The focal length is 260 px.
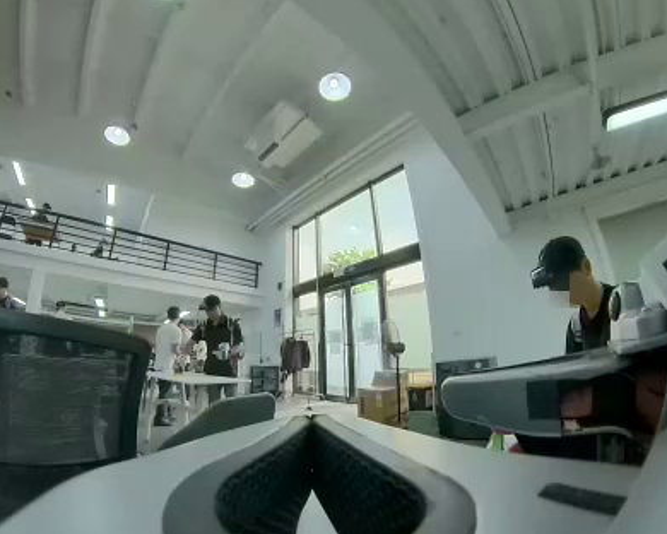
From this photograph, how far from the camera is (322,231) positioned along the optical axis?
18.314ft

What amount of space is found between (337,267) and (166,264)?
3.342 m

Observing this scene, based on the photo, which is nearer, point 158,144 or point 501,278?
point 501,278

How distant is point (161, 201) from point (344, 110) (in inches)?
153.10

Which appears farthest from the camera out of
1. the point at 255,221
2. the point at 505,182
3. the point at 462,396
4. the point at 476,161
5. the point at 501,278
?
the point at 255,221

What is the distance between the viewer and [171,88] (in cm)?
328.3

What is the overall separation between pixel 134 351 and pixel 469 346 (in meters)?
3.485

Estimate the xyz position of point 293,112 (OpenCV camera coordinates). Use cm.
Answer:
(-60.8, -257.5, 393.8)

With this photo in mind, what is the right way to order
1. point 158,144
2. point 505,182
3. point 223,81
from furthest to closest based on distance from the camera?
point 158,144 → point 223,81 → point 505,182

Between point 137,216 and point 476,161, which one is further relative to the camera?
point 137,216

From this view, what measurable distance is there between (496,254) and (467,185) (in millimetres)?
1336

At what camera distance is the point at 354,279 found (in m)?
4.703

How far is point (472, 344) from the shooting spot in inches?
118.65

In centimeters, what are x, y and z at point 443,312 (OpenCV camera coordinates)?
(150.7, 59.4, 337.5)

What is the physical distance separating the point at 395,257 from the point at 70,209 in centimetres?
578.5

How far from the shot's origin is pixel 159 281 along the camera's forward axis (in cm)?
413.5

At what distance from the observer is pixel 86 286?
10.795ft

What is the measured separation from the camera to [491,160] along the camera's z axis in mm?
2293

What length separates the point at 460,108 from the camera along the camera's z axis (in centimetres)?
173.3

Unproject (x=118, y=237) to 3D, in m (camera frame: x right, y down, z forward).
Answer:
(-3.797, -0.625, 3.697)

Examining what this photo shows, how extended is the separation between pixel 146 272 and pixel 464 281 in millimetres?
5173

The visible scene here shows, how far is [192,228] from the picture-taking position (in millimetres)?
4912
